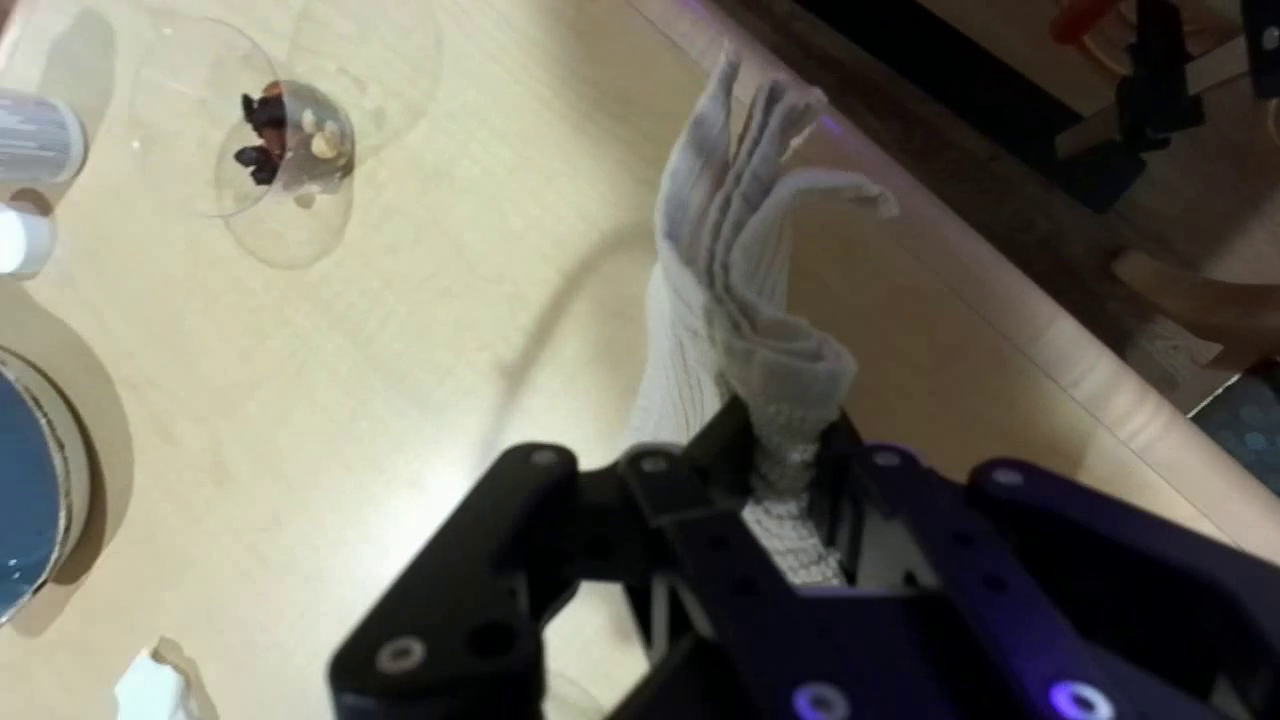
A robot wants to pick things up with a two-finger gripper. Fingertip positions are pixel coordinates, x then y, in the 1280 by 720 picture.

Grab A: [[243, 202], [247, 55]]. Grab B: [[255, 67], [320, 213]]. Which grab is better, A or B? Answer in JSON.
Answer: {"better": "B", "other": "slips"}

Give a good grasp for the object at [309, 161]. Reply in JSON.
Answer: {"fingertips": [[291, 212], [301, 63]]}

